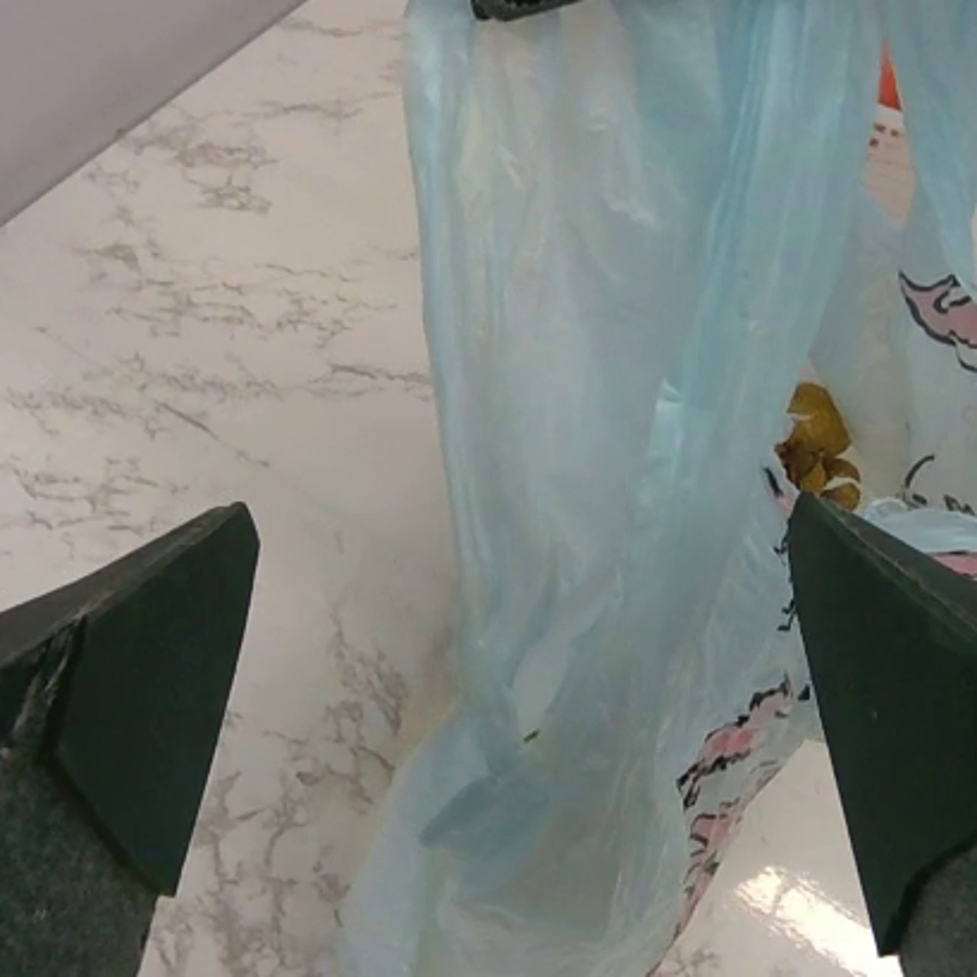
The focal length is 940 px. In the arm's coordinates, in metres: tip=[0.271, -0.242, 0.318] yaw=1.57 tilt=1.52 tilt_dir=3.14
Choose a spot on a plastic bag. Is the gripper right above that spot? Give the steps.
Plastic bag: pixel (660, 237)
Going straight down, the gripper lands at: (517, 523)
Gap right in the image ≈ 0.019 m
Gap up in the image ≈ 0.010 m
Image right, in the arm's axes = (cos(yaw), sin(yaw)) = (cos(1.57), sin(1.57)) = (0.001, 1.000)
Image up, in the arm's axes = (-sin(yaw), cos(yaw)) = (-1.000, 0.001)
Move = gap right * image right + gap up * image up = 0.019 * (0.001, 1.000) + 0.010 * (-1.000, 0.001) = (-0.010, 0.019) m
New position = tip + move = (0.271, -0.242) + (-0.010, 0.019) = (0.261, -0.223) m
Distance to move = sqrt((-0.010)^2 + 0.019^2) = 0.021 m
Lined up (within 0.02 m)? 0.021 >= 0.02, so no
